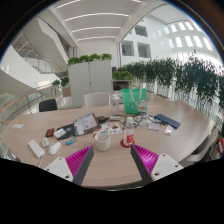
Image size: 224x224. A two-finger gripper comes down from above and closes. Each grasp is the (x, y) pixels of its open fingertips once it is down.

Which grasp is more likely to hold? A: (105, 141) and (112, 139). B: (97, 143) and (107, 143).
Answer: A

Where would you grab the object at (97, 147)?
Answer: [[94, 143], [110, 143]]

